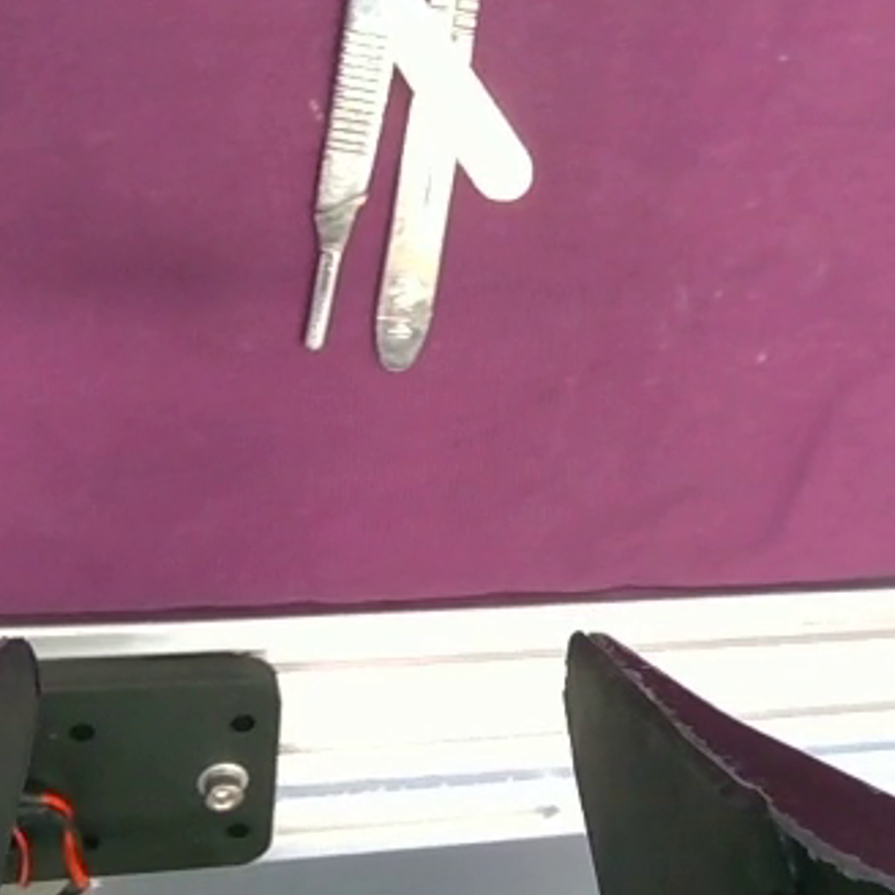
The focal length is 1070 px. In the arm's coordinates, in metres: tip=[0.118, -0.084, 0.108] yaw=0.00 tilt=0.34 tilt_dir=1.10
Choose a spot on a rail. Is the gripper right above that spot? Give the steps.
Rail: pixel (781, 628)
Where the gripper would land: (246, 356)
Gap right in the image ≈ 0.149 m
Gap up in the image ≈ -0.096 m
Image right, in the arm's axes = (cos(yaw), sin(yaw)) = (cos(0.00), sin(0.00)) = (1.000, 0.000)
Image up, in the arm's axes = (-sin(yaw), cos(yaw)) = (0.000, 1.000)
Move = gap right · image right + gap up · image up = 0.149 · (1.000, 0.000) + (-0.096) · (0.000, 1.000) = (0.149, -0.096) m
New position = tip + move = (0.118, -0.084) + (0.149, -0.096) = (0.267, -0.180) m
Length of the move = √(0.149² + (-0.096)²) = 0.177 m
Lined up (within 0.02 m)? 0.177 ≥ 0.02, so no
